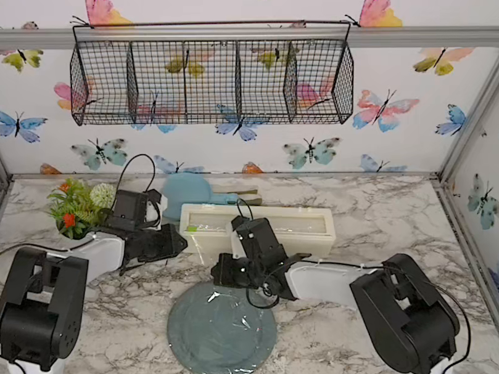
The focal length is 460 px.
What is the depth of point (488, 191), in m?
1.10
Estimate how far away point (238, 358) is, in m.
0.90
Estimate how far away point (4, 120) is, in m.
1.14
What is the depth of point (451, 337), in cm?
57.9
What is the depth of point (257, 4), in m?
0.92
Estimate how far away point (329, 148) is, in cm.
121.4
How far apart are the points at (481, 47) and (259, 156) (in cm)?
54.3
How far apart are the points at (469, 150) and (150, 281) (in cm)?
86.0
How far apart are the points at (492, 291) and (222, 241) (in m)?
0.63
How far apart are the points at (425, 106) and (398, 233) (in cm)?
30.9
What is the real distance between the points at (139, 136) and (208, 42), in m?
0.32
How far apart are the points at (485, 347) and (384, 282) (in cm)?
49.0
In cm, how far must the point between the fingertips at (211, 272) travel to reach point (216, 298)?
7.2
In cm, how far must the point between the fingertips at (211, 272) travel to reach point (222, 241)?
7.3
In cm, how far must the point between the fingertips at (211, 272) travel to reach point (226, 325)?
13.3
